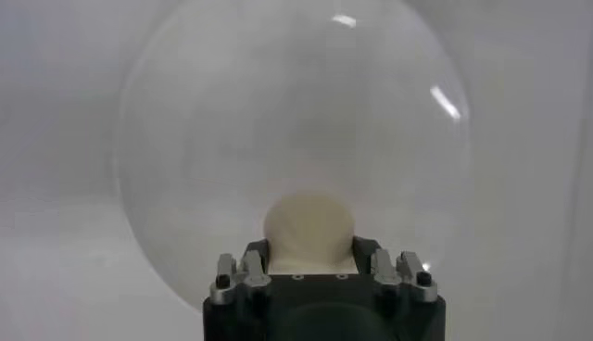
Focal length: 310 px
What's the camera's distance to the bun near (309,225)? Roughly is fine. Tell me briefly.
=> 222 mm from the camera.
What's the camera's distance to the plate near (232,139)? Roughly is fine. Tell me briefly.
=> 260 mm from the camera.
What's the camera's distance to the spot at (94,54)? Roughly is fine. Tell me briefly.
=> 237 mm from the camera.
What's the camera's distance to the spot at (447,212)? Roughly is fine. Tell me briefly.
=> 313 mm from the camera.
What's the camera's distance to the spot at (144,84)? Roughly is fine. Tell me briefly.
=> 227 mm from the camera.
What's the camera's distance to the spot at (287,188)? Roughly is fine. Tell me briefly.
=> 277 mm from the camera.
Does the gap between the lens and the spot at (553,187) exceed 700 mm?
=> No.
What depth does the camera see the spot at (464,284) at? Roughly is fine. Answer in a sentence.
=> I'd say 337 mm.
